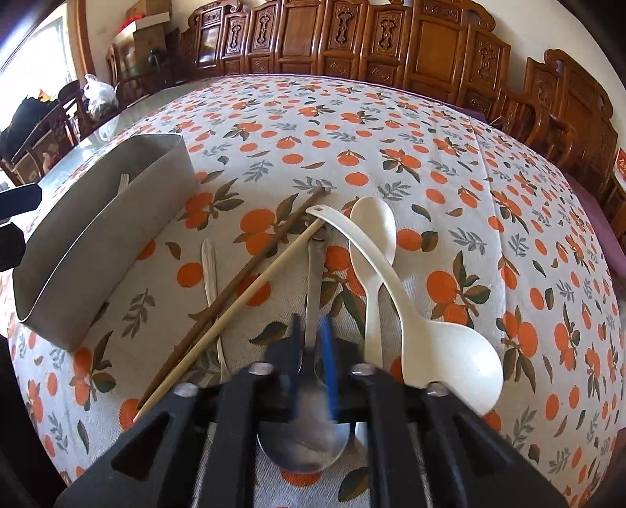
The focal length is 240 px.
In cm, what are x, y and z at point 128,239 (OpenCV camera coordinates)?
(-13.8, -1.8, 14.3)

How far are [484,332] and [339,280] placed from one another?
0.347ft

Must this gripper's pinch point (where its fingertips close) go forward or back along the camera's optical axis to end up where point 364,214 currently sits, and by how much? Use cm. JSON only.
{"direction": "forward", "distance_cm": 2.5}

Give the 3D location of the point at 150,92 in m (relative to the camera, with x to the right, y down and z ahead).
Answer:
(-1.139, -1.213, 1.079)

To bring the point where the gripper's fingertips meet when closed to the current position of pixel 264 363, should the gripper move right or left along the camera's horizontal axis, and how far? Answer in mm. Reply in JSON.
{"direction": "left", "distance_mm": 18}

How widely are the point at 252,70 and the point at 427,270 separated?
5.062 feet

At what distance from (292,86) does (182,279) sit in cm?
49.3

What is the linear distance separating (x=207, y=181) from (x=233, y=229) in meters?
0.08

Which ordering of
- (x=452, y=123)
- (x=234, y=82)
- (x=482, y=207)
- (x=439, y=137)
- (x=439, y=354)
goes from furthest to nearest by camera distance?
(x=234, y=82) → (x=452, y=123) → (x=439, y=137) → (x=482, y=207) → (x=439, y=354)

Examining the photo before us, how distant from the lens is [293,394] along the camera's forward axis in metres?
0.07

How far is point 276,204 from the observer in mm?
187

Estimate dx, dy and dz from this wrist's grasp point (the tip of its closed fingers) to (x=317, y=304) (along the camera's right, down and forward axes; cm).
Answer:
(0.2, -1.3, 0.9)

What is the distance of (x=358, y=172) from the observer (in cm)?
21.4

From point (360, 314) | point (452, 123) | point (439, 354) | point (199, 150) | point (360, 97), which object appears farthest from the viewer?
point (360, 97)

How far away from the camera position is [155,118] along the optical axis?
1.239ft

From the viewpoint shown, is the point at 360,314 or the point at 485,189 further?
the point at 485,189

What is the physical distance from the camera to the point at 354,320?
133mm

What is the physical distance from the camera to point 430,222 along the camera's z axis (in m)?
0.18

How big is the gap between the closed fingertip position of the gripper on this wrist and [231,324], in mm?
48

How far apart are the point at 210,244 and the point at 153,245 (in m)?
0.06

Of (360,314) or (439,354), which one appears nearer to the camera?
(439,354)

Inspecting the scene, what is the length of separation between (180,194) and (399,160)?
0.22 metres

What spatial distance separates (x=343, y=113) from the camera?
0.31m

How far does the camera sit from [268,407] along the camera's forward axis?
0.07 m

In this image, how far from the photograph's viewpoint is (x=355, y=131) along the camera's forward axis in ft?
0.89

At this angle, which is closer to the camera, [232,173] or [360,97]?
[232,173]

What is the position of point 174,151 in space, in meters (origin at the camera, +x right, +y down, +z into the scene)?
(-0.109, -0.089, 0.154)
